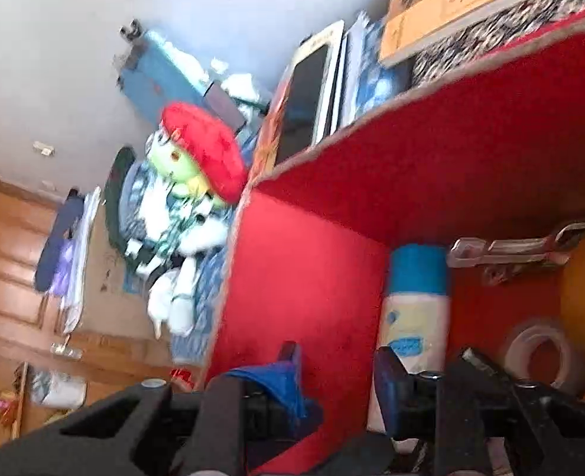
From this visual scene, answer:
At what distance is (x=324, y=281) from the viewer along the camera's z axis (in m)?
0.258

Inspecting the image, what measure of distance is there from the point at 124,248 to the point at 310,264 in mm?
730

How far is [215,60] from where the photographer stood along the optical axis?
0.730 m

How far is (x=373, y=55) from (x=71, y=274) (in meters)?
0.955

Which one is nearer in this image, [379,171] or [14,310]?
[379,171]

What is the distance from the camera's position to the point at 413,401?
8.9cm

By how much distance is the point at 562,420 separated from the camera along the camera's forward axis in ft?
0.220

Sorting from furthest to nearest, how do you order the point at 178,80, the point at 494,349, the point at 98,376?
the point at 98,376, the point at 178,80, the point at 494,349

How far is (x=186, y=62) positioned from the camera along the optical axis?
0.693 m

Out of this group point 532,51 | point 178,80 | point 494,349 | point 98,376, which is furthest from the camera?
point 98,376

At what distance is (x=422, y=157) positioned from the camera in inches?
6.42

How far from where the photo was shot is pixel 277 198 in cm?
24.5

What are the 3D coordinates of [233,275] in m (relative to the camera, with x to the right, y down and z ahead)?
(-0.031, 0.020, 0.231)

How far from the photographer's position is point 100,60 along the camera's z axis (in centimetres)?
80.3

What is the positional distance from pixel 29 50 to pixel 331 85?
747 millimetres

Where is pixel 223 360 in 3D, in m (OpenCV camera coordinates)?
(-0.037, 0.063, 0.221)

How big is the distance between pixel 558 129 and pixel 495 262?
0.327ft

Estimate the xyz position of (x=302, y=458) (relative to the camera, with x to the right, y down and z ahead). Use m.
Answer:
(0.003, 0.118, 0.217)

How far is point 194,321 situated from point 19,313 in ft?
5.898

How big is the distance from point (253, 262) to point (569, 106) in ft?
0.571

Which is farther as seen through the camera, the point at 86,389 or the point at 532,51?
the point at 86,389

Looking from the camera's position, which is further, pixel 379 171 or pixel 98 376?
pixel 98 376

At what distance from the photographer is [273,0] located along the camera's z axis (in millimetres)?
576
